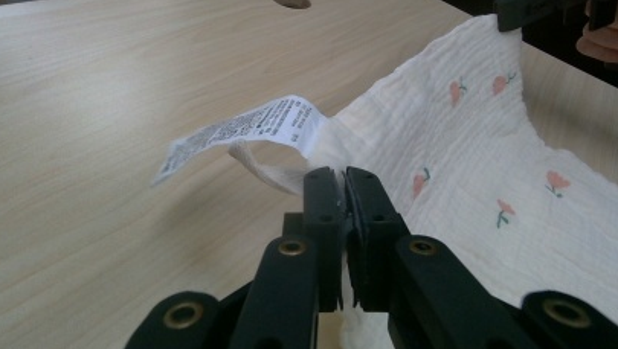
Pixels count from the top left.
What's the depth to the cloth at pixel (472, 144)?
I'd say 26.0 centimetres.
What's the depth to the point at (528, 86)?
I'd say 38.0 centimetres.
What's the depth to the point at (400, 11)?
I'd say 44.2 centimetres.
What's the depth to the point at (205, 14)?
I'd say 32.2 centimetres.
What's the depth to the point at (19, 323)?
I'd say 13.0 centimetres.
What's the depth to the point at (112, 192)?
I'd say 17.6 centimetres.
